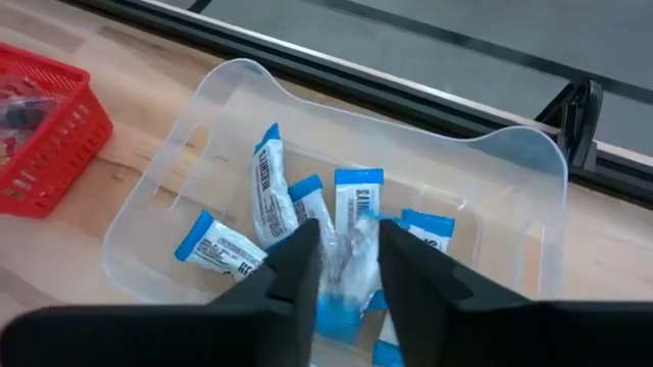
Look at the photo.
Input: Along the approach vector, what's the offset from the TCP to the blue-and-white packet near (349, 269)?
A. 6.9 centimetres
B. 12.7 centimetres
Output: A
